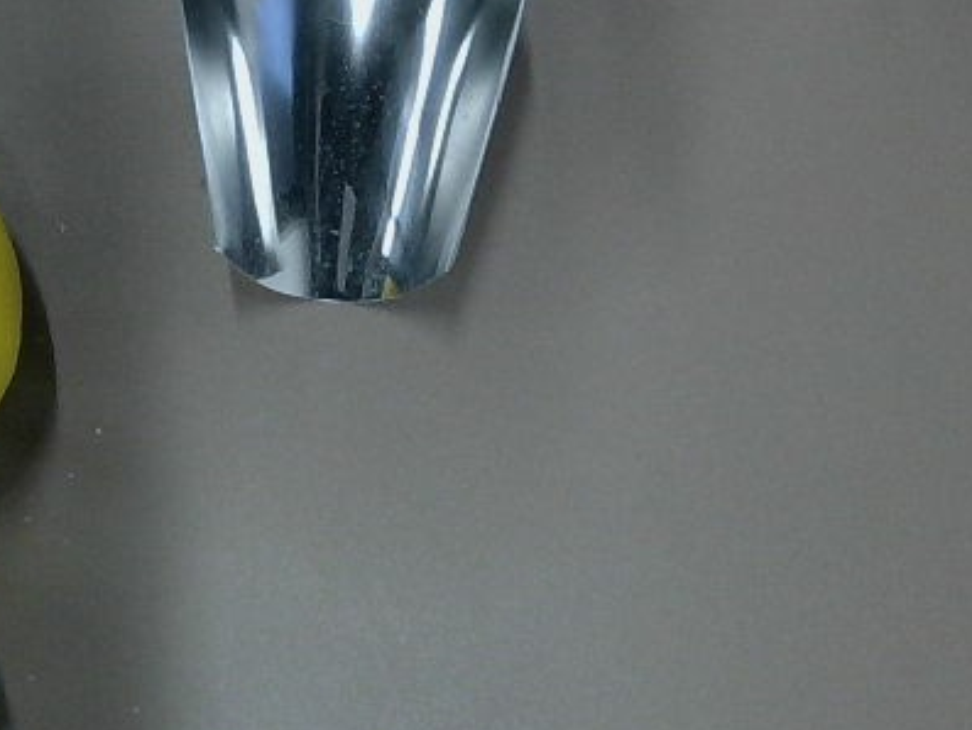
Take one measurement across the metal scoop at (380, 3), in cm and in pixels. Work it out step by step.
Real span ≈ 9.7 cm
Opposite edges: (182, 3), (525, 3)
Span in pixels = 525 - 182 = 343 px
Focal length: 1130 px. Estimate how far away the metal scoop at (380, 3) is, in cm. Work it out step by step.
Distance = focal length · real span / span in pixels = 1130 · 9.7 / 343 = 32.0 cm
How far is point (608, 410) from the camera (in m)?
0.35
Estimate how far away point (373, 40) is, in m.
0.32
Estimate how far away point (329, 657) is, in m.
0.36
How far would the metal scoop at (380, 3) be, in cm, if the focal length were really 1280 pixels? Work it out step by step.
Distance = focal length · real span / span in pixels = 1280 · 9.7 / 343 = 36.2 cm
